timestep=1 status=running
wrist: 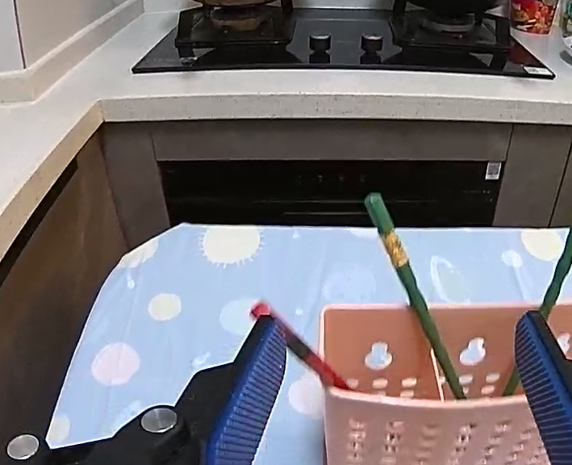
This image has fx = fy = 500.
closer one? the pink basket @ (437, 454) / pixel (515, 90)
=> pink basket @ (437, 454)
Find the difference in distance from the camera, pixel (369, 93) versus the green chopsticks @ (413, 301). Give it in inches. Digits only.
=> 17.6
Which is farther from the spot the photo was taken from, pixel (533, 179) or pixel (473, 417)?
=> pixel (533, 179)
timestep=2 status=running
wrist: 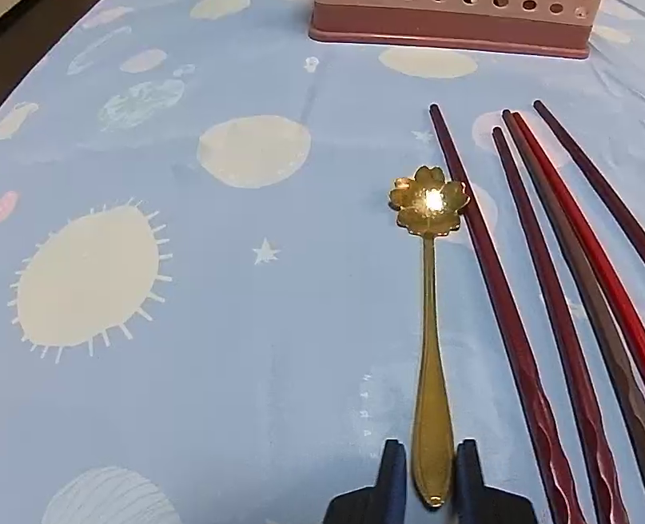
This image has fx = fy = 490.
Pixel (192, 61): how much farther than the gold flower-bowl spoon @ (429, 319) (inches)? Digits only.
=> 4.9
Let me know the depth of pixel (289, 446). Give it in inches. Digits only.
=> 4.9
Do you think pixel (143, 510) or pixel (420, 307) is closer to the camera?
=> pixel (143, 510)
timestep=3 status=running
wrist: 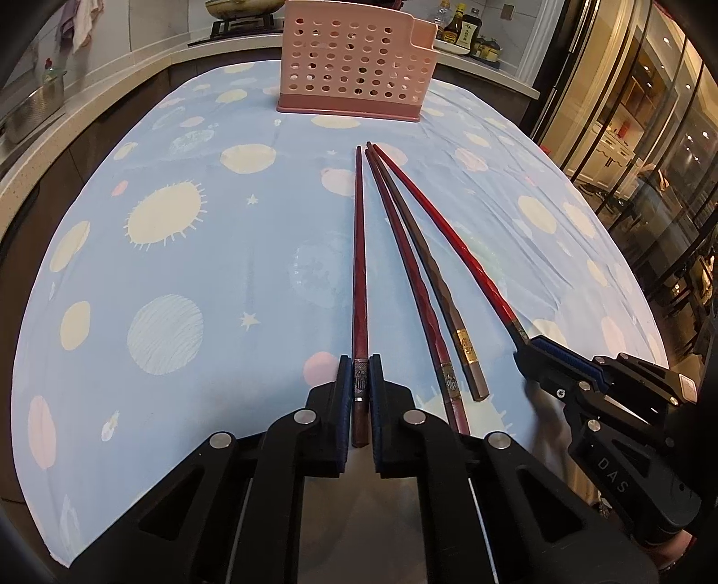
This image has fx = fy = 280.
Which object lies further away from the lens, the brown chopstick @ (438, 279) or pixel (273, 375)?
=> brown chopstick @ (438, 279)
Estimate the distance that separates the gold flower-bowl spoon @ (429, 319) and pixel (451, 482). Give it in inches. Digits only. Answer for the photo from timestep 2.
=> 2.0
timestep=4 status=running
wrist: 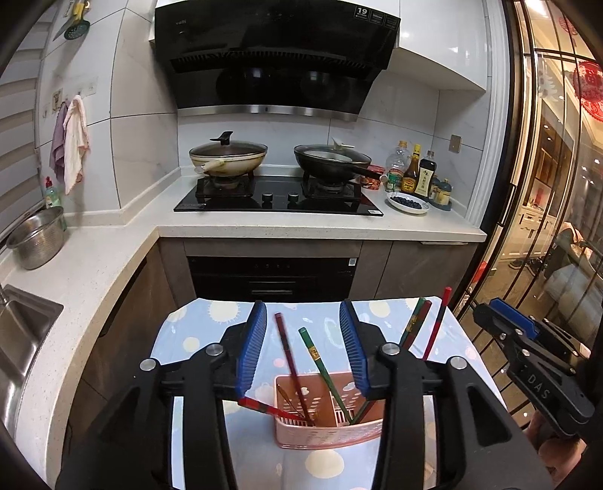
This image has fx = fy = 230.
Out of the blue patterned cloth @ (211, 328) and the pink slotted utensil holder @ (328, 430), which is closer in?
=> pink slotted utensil holder
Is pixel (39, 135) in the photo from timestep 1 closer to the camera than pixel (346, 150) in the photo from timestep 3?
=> no
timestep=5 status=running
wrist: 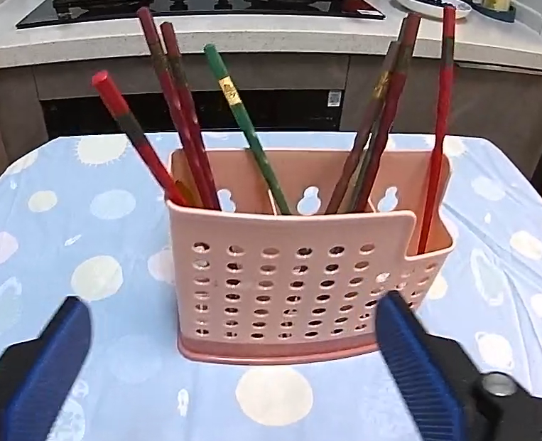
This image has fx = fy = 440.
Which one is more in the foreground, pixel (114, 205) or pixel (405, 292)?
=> pixel (405, 292)
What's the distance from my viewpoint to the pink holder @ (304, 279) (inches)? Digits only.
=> 10.1
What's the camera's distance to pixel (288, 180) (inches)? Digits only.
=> 11.1
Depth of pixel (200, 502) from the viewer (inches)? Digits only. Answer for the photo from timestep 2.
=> 4.6
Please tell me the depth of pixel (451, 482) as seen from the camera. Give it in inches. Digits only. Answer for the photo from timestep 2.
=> 4.4
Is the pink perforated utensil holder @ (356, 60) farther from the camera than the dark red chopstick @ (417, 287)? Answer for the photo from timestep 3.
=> yes
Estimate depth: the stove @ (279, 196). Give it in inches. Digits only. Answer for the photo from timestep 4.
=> 34.4
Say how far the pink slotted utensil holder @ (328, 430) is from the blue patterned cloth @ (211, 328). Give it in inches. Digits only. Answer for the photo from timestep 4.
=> 12.2
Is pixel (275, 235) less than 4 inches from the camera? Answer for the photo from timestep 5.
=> no
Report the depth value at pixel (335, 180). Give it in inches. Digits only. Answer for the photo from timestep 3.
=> 7.8
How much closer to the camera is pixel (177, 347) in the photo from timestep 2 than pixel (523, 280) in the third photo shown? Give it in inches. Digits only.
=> 1.2
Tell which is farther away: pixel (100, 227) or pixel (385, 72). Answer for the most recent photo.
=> pixel (100, 227)
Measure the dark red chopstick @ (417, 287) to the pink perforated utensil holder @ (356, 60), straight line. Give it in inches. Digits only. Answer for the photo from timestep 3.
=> 10.3
